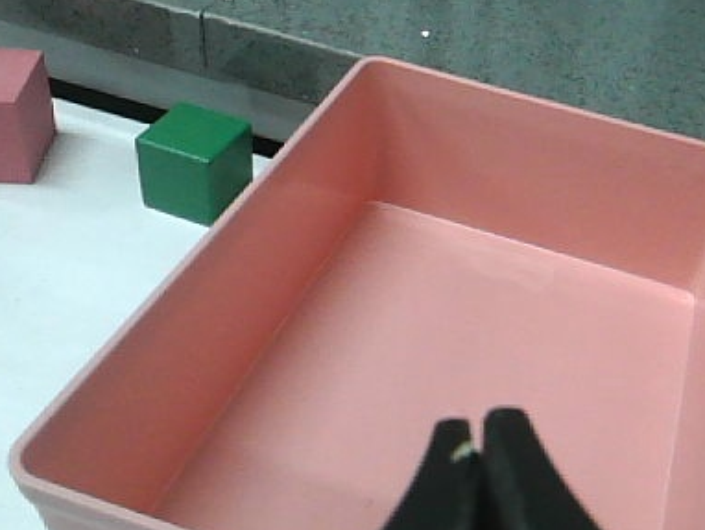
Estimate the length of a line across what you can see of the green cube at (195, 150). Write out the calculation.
True size ~ 6.7 cm
Edge pixels: (175, 215), (208, 109)
Size in the image = sqrt((208 - 175)**2 + (215 - 109)**2) = 111 px
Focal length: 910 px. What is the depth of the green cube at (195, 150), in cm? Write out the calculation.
Depth = focal length * true size / size in the image = 910 * 6.7 / 111 = 54.9 cm
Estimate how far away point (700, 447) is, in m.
0.406
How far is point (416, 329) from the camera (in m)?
0.500
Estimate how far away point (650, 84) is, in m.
0.571
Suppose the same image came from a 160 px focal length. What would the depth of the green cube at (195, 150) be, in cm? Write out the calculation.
Depth = focal length * true size / size in the image = 160 * 6.7 / 111 = 9.7 cm
